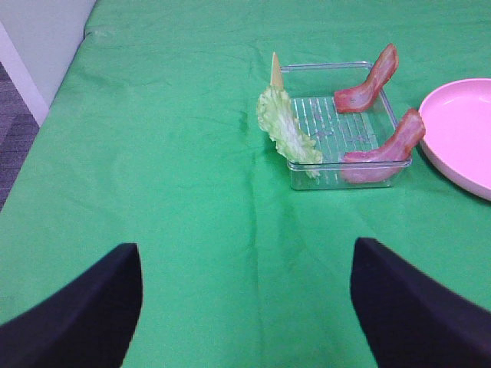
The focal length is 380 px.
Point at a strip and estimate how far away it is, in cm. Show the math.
Location: (357, 99)
Endpoints: (338, 111), (398, 59)
Span in pixels = √((398 − 338)² + (111 − 59)²) = 79 px
Actual span ≈ 10.5 cm
Distance = focal length × actual span ÷ span in pixels = 380 × 10.5 ÷ 79 = 50.5 cm
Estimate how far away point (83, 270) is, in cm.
38.9
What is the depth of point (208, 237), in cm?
41.0
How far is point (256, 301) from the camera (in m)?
0.362
